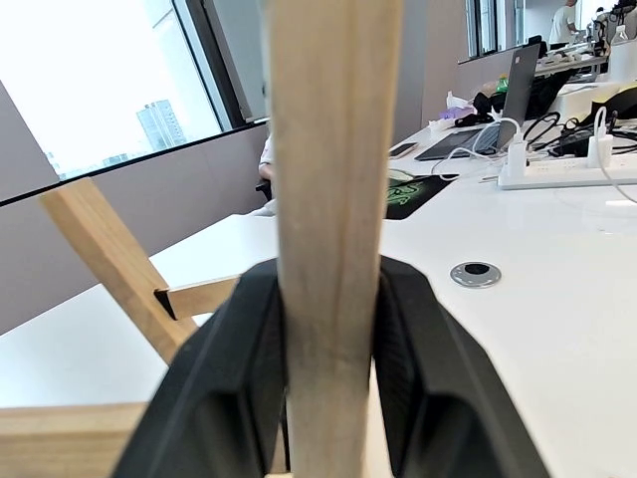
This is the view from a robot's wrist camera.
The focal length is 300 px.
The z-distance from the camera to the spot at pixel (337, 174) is 2.4 inches.
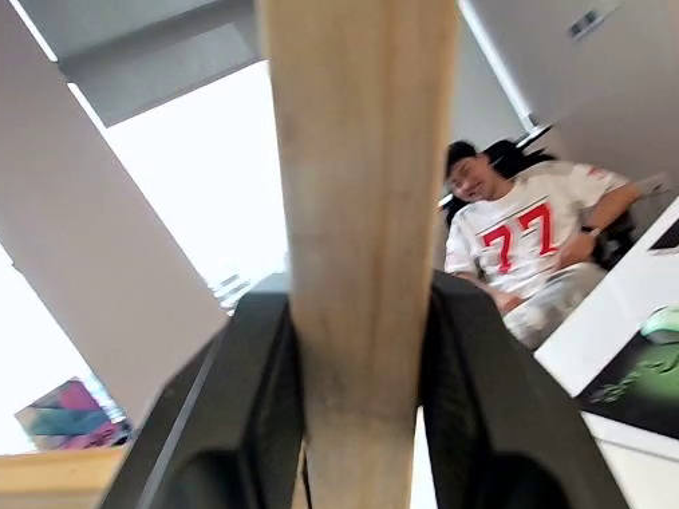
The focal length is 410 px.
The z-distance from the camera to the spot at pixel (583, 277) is 40.2 inches.
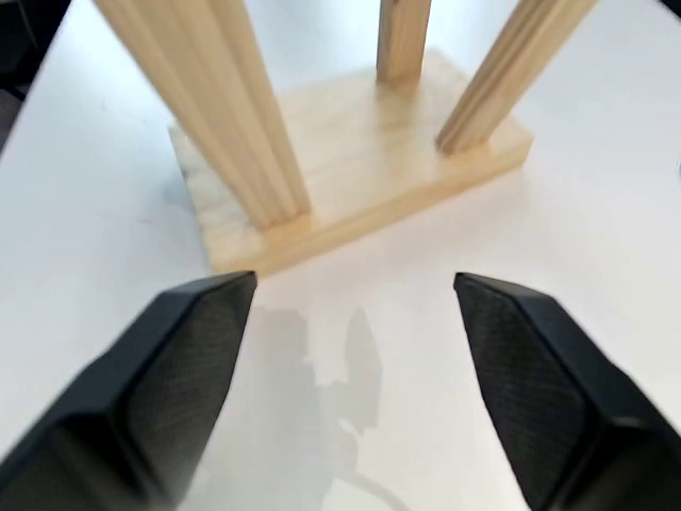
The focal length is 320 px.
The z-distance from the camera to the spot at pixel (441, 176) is 8.0 inches.
